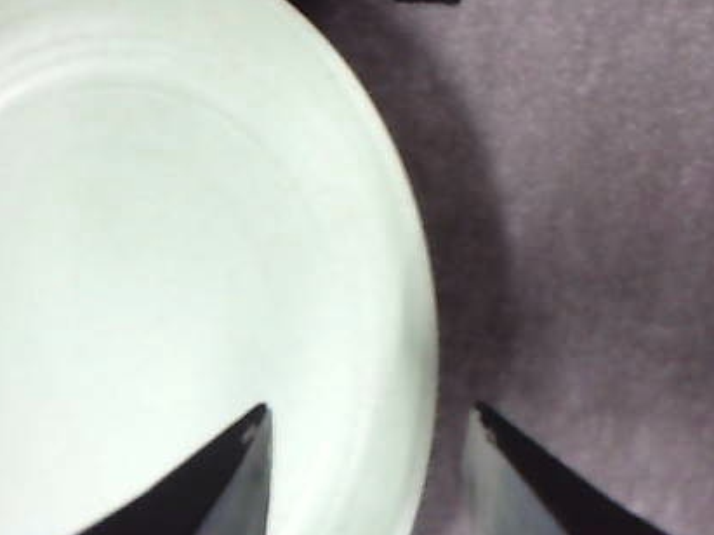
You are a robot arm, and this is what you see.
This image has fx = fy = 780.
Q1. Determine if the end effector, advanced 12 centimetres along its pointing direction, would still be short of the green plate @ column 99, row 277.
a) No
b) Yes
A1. a

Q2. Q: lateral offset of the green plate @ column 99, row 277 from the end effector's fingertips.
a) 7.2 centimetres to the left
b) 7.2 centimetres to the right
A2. a

